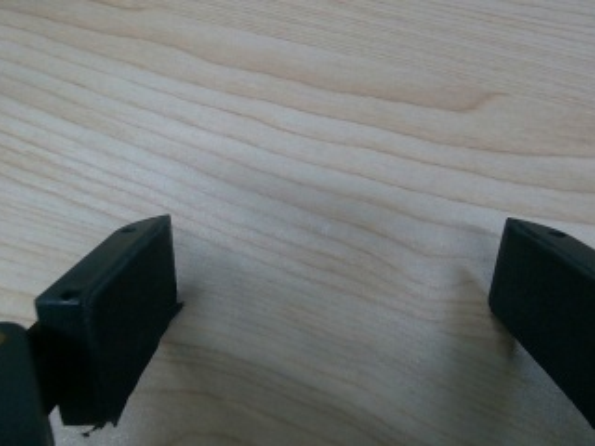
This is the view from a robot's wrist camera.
Question: Estimate the distance from the camera to the spot at pixel [372, 318].
a: 4.0 inches
b: 6.4 inches
Answer: a

Question: which is deeper the spot at pixel [209, 101] or the spot at pixel [110, 251]
a: the spot at pixel [209, 101]
b: the spot at pixel [110, 251]
Answer: a

Question: Checking: how far is the spot at pixel [538, 229] from my camera right now?
a: 13.9 inches
b: 3.2 inches
c: 6.7 inches
Answer: b

Question: From the camera, how far is the spot at pixel [15, 270]?
a: 4.2 inches
b: 10.0 inches
c: 6.5 inches
d: 2.7 inches
Answer: a

